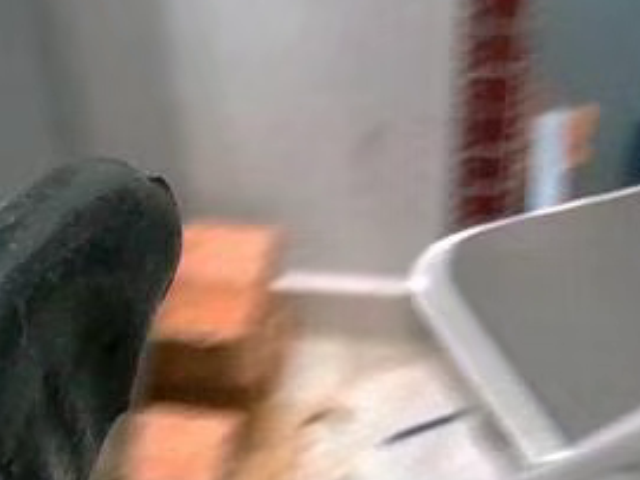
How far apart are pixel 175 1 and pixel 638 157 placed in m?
0.495

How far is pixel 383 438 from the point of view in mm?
1099

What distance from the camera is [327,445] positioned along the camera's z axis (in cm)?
109.3

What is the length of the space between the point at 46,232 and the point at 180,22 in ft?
3.144

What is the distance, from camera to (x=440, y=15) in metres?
0.964

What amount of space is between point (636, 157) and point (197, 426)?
46.7 centimetres

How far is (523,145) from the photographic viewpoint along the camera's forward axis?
3.361 ft

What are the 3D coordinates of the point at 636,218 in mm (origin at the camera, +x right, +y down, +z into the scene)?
(257, -17, 751)

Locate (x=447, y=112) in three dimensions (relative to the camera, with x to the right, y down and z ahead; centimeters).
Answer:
(14.2, -14.1, 103.1)

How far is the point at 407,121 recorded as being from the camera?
1.045 metres

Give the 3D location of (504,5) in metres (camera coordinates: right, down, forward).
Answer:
(0.187, -0.236, 0.934)

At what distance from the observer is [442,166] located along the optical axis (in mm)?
1074

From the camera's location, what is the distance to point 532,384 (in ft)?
1.999

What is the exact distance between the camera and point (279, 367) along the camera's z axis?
1.159 m

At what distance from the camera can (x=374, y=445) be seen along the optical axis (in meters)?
1.093
